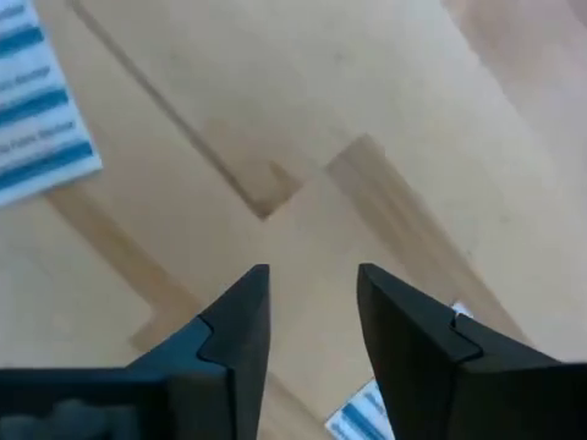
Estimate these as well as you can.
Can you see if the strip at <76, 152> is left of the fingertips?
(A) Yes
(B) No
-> A
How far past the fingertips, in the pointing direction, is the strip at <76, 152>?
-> 0.021m
